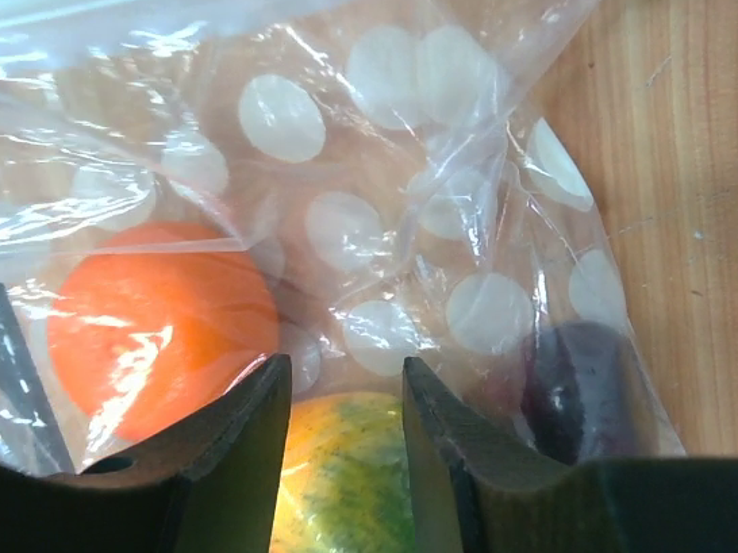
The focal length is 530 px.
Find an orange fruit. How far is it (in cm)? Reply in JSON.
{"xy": [153, 331], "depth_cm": 15.5}
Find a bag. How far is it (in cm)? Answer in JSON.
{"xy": [202, 176], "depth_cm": 20.1}
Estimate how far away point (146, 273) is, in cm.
15.7
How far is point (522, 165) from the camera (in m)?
0.162
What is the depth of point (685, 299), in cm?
15.8
